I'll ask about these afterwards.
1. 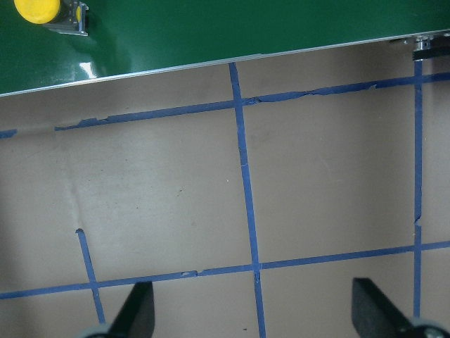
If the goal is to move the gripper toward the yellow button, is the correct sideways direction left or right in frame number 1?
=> left
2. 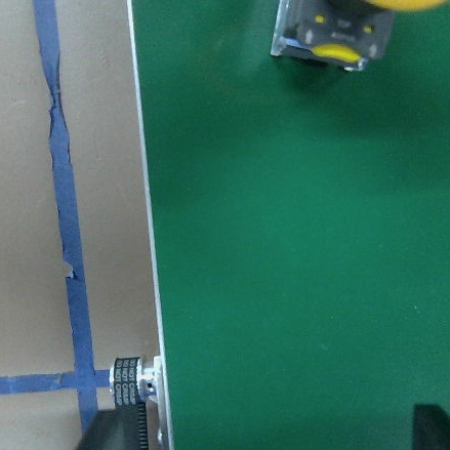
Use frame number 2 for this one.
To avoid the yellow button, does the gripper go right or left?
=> left
